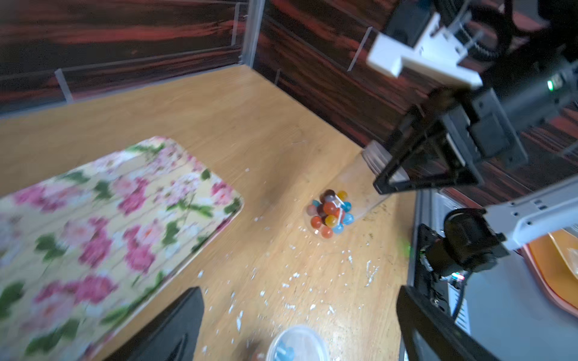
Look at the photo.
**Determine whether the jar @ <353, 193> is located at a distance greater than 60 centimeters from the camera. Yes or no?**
No.

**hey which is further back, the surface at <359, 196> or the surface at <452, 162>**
The surface at <359, 196>.

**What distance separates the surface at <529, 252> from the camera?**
60.8 centimeters.

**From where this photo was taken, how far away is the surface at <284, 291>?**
31.0 centimeters.

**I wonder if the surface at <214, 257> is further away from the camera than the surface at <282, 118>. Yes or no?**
No.

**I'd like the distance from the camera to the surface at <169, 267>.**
26.9 centimeters.

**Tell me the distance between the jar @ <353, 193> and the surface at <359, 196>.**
0.8 centimeters.

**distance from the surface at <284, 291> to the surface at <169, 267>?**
16.3 centimeters.

